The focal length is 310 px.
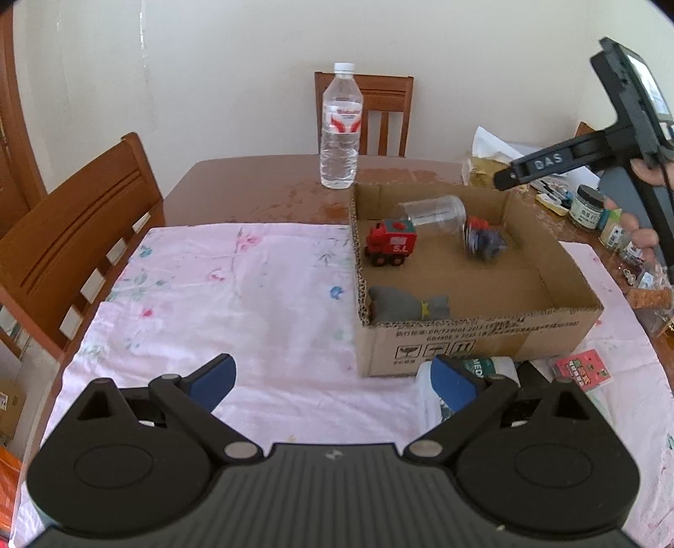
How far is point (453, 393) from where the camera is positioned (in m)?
0.111

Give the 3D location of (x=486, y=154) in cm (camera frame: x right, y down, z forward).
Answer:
(29.4, -24.5, 51.4)

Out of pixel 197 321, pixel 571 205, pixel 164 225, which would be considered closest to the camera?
pixel 197 321

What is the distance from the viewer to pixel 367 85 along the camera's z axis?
1.029 meters

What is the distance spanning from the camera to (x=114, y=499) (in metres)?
0.036

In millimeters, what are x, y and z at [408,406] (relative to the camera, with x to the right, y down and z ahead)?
(65, 105, 249)

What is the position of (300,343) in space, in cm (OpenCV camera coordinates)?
(-3.1, 5.7, 29.3)

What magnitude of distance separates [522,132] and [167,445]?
1632mm

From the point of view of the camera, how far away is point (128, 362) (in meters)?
0.262

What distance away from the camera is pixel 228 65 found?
0.978 metres

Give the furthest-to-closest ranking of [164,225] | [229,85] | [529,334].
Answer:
[229,85] > [164,225] > [529,334]

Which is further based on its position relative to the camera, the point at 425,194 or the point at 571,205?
the point at 571,205

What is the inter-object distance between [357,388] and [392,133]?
3.807ft

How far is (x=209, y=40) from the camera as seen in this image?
892mm

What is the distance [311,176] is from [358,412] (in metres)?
0.448

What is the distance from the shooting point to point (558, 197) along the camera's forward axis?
1.797 ft

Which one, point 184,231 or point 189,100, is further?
point 189,100

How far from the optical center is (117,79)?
923 mm

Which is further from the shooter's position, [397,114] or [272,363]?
[397,114]

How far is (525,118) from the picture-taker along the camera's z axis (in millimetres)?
1116

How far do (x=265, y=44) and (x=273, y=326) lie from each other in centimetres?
116.7

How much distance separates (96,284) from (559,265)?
665 mm

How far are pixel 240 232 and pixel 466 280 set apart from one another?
302mm
